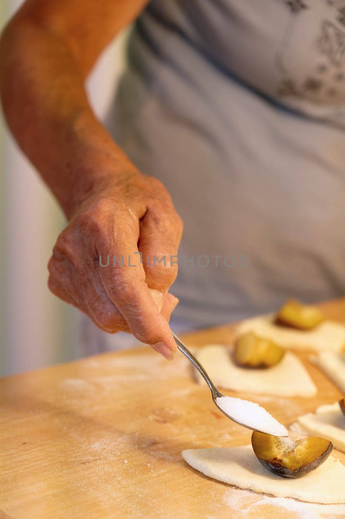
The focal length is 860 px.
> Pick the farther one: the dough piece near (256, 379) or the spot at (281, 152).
the spot at (281, 152)
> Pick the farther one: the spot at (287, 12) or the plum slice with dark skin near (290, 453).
the spot at (287, 12)
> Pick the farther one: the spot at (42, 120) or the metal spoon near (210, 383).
the spot at (42, 120)
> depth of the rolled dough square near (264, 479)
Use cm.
42.2 centimeters
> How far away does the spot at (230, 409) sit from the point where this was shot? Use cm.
45.3 centimeters
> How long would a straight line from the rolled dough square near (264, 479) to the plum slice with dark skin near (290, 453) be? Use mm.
18 millimeters
